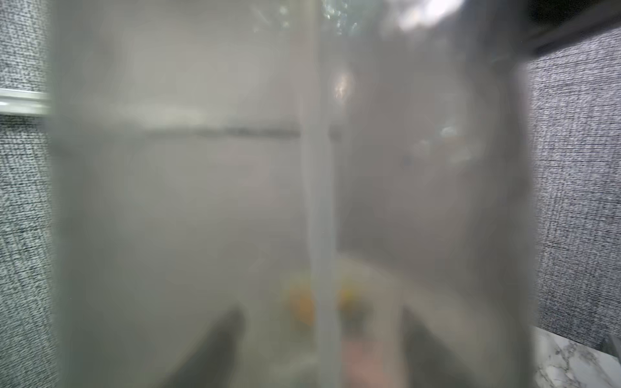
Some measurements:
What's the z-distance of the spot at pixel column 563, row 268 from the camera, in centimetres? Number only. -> 49.2
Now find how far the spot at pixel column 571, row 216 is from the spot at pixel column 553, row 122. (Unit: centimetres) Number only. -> 19.7
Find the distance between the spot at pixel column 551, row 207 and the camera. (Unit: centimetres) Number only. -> 49.2
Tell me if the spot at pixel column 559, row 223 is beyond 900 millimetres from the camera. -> No.
